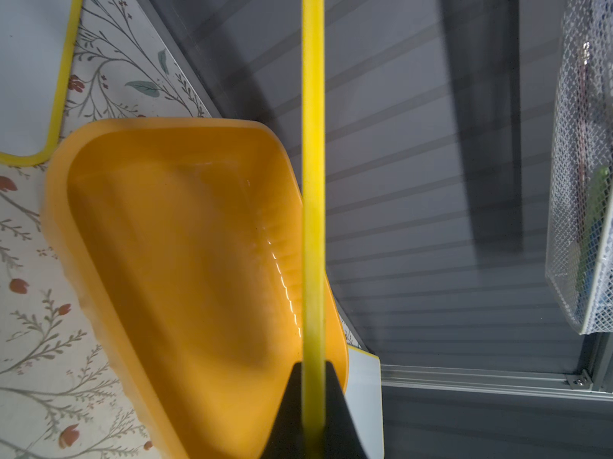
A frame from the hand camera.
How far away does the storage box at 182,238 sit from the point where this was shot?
25.4 centimetres.

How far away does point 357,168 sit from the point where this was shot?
37.5 centimetres.

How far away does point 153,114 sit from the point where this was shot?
26.3 centimetres.

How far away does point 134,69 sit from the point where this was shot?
25.4 centimetres.

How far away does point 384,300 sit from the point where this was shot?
54.9 centimetres.

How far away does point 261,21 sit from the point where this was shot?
29.5 centimetres.

